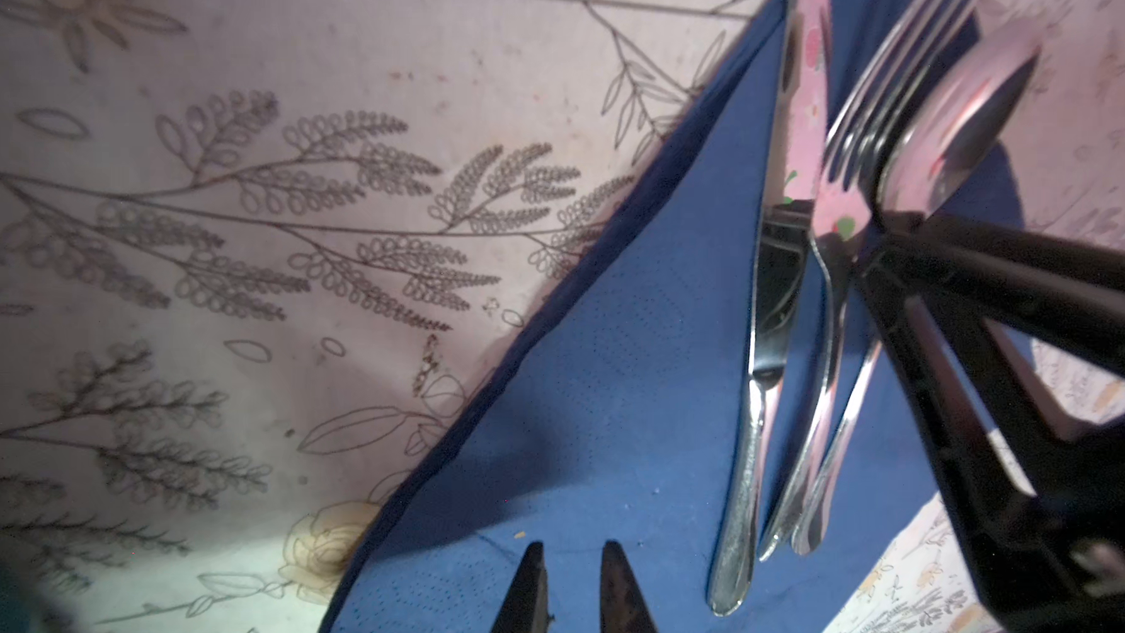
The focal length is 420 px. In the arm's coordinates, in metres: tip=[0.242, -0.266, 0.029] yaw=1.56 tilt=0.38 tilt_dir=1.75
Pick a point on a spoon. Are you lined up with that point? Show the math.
Spoon: pixel (948, 139)
Spot straight below the gripper: (547, 508)
Error right in the picture ≈ 0.100 m
Error up in the picture ≈ 0.082 m
Picture right, in the arm's axes = (cos(yaw), sin(yaw)) = (cos(1.56), sin(1.56)) = (0.011, 1.000)
Picture up, in the arm's axes = (-sin(yaw), cos(yaw)) = (-1.000, 0.011)
Move = error right * picture right + error up * picture up = 0.100 * (0.011, 1.000) + 0.082 * (-1.000, 0.011) = (-0.081, 0.101) m
New position = tip + move = (0.242, -0.266) + (-0.081, 0.101) = (0.161, -0.165) m
Distance to move = sqrt((-0.081)^2 + 0.101^2) = 0.129 m
Lined up (within 0.02 m)? 0.129 >= 0.02, so no
